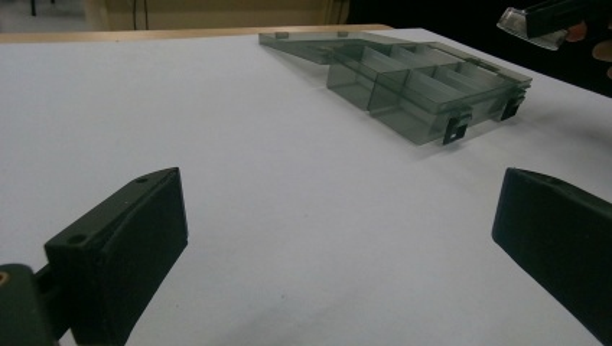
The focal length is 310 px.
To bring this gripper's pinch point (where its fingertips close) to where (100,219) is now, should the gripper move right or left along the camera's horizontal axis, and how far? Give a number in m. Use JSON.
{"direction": "left", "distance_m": 0.053}

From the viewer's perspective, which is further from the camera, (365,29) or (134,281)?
(365,29)

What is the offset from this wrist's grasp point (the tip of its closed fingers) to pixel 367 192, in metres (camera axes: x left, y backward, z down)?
(-0.031, -0.100, 0.011)

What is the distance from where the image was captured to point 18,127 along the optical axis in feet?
0.67

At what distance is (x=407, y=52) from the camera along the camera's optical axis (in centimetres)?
35.5

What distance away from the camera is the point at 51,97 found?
236mm

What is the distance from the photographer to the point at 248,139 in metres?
0.24

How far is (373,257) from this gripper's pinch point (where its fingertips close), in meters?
0.08

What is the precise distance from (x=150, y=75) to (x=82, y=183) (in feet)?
0.51

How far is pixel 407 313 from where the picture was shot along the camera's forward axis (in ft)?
0.48

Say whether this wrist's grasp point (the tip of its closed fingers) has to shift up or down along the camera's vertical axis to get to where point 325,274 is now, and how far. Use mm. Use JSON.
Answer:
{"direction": "down", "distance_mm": 49}

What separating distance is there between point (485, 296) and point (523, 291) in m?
0.03

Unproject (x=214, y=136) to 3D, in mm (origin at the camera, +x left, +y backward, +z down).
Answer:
(68, -233, -28)

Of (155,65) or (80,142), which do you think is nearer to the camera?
(80,142)

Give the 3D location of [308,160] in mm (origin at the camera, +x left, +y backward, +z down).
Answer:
(-2, -229, -9)

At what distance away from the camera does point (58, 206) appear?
0.16m

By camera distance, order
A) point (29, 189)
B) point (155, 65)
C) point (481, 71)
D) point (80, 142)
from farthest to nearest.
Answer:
point (481, 71)
point (155, 65)
point (80, 142)
point (29, 189)

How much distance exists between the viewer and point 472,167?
10.18 inches

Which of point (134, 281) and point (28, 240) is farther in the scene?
point (28, 240)

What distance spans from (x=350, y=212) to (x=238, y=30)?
44.0 cm

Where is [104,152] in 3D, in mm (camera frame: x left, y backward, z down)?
(129, -199, -14)

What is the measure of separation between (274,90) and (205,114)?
84 mm

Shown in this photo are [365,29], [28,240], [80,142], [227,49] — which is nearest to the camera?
[28,240]

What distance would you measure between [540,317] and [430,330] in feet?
0.21

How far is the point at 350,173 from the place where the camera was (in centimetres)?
22.5

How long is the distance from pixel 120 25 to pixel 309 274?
5.108 ft

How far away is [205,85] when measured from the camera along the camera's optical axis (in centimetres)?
29.5
